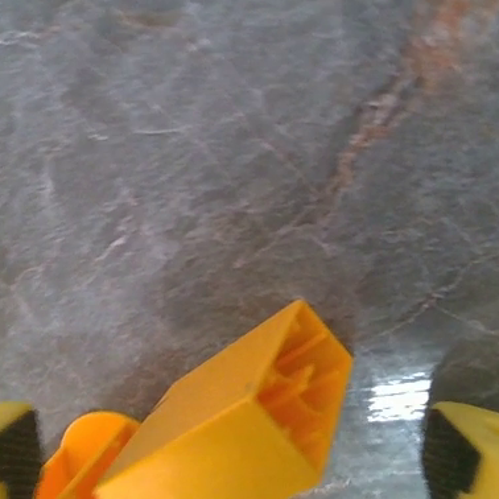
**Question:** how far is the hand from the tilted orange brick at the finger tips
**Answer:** 2.2 cm

